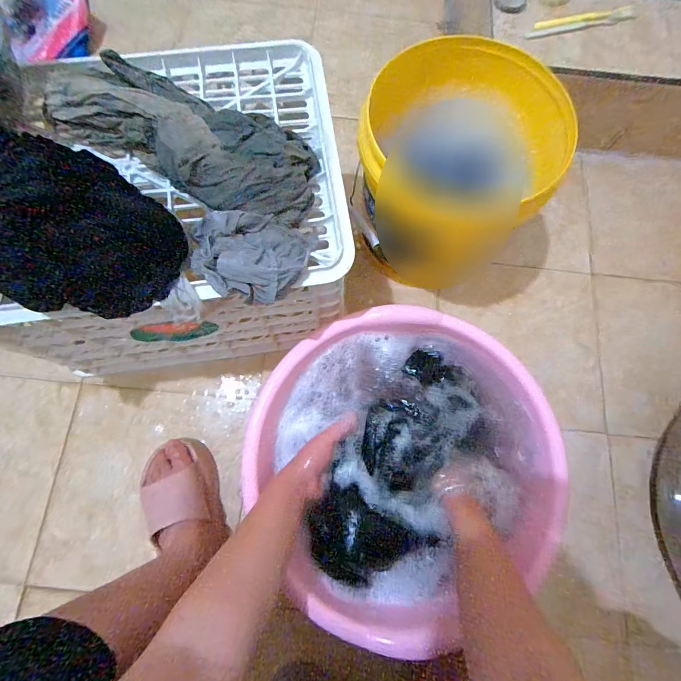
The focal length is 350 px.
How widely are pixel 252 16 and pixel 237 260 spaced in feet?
2.766

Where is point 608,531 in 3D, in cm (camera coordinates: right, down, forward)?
(42.8, 30.5, 55.7)

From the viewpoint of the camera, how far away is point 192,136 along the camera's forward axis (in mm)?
332

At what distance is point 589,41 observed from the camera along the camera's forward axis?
62.4 centimetres

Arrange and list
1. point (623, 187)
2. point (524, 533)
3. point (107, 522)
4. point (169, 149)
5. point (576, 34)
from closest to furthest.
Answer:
point (169, 149) → point (524, 533) → point (107, 522) → point (576, 34) → point (623, 187)

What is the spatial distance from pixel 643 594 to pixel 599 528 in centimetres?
11.2

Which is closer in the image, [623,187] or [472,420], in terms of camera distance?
[472,420]

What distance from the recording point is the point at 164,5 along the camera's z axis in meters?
0.789

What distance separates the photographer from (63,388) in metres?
0.584

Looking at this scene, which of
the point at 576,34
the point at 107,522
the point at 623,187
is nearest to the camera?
the point at 107,522

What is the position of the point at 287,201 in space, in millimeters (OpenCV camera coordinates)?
(-56, -146, 366)

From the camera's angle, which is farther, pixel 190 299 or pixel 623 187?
pixel 623 187

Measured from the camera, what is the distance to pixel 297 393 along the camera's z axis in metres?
0.471

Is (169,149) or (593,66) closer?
(169,149)

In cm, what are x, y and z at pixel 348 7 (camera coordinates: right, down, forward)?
(1.9, -81.1, 84.8)

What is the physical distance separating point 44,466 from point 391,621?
1.864 feet

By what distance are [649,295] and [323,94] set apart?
0.704 meters

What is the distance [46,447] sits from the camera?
56.3 cm

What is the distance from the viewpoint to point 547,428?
0.442m

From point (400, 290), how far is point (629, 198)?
0.520 metres

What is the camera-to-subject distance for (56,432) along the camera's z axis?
0.570m

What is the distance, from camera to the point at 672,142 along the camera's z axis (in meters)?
0.671

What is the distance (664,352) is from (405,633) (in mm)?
680
